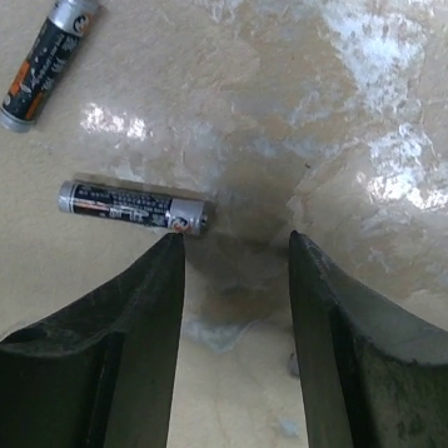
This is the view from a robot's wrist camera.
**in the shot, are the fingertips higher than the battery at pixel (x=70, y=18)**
No.

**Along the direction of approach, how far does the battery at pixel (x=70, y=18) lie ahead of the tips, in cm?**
It's 3.1 centimetres.

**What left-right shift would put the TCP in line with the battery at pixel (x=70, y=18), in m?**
Probably 0.042 metres left.

